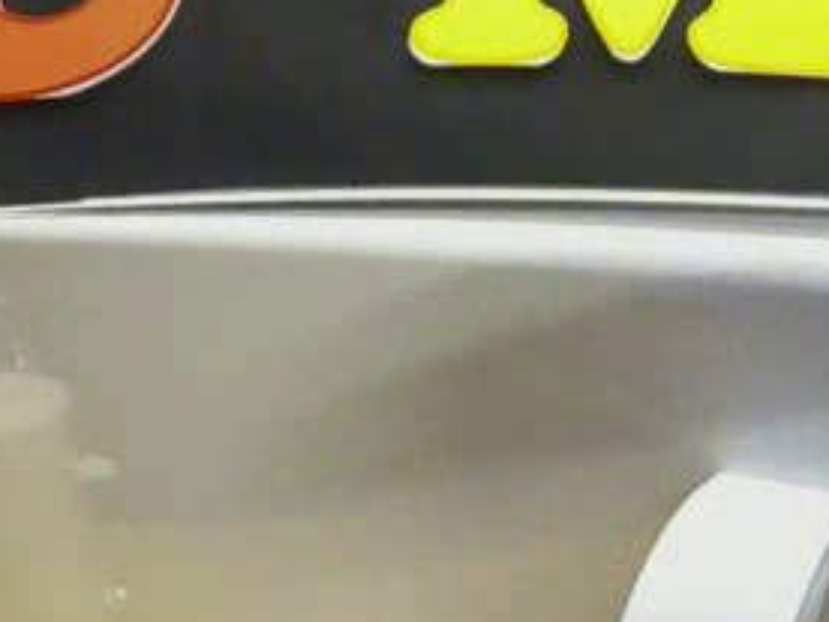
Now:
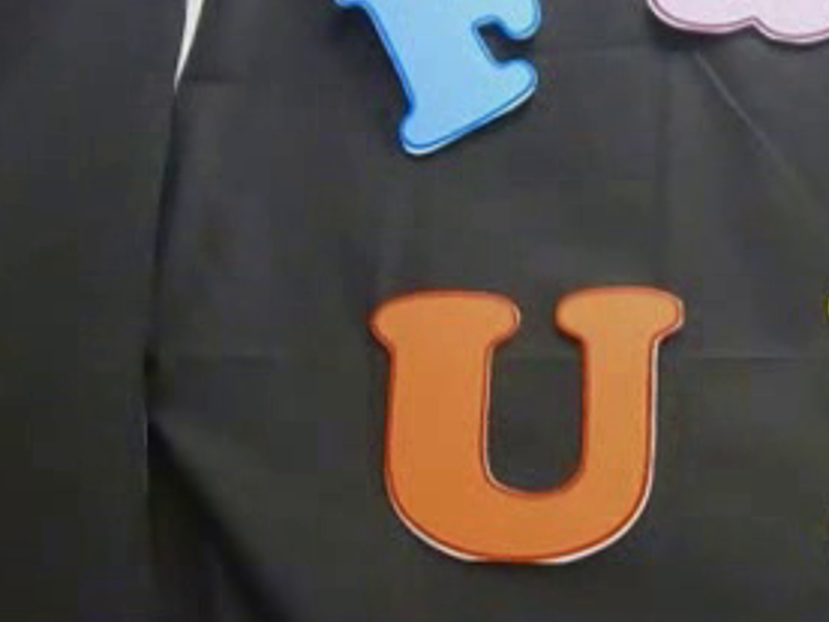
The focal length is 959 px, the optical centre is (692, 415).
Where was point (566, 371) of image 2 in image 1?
out of view
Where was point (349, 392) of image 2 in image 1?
out of view
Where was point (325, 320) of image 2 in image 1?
out of view
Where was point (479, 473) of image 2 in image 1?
out of view
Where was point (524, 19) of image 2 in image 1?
out of view
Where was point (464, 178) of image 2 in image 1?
out of view
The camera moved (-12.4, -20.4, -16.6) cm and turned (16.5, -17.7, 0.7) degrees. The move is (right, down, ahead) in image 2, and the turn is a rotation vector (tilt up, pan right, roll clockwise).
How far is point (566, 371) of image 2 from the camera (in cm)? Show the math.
Same point in image 1: out of view, so can't triangulate
Depth by eye ≈ 88.0 cm
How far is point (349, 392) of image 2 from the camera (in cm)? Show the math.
Same point in image 1: out of view, so can't triangulate
Depth by eye ≈ 88.2 cm
